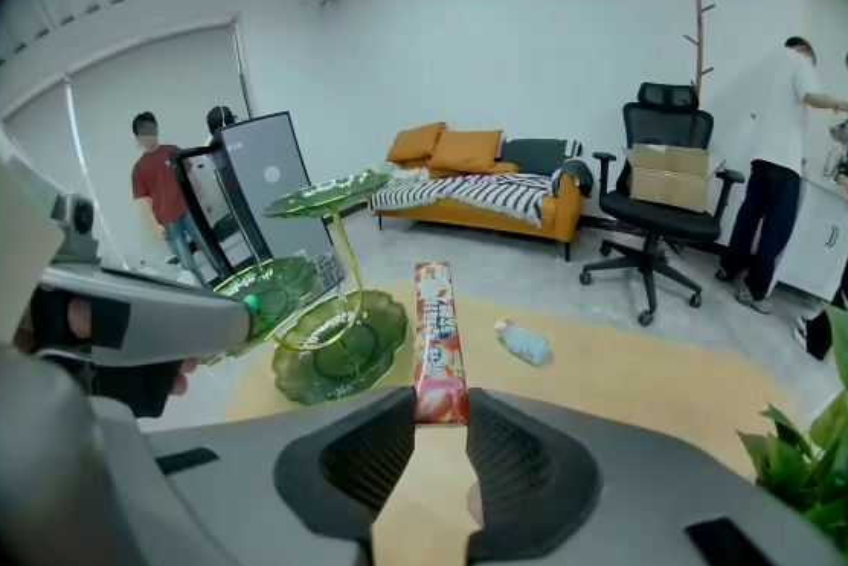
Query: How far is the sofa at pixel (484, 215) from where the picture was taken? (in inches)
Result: 55.3
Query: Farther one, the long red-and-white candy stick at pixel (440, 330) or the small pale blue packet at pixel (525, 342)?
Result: small pale blue packet
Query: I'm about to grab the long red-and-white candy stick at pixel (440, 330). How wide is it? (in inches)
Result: 0.9
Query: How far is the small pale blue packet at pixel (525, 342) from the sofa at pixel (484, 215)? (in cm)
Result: 119.4
